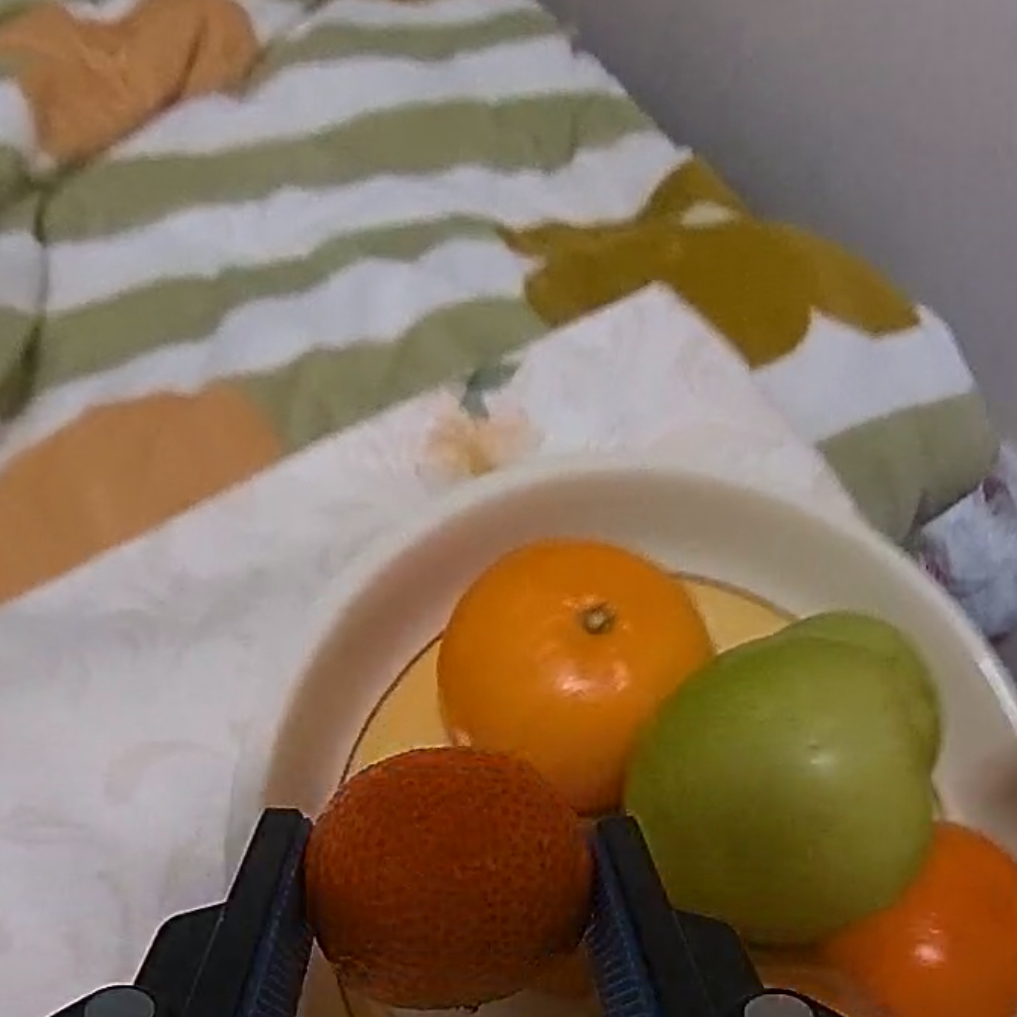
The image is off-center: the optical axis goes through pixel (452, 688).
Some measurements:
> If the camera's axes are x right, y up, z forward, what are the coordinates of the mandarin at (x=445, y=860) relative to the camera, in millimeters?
(-1, -28, 99)
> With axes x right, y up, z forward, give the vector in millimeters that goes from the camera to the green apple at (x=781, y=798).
(50, -30, 134)
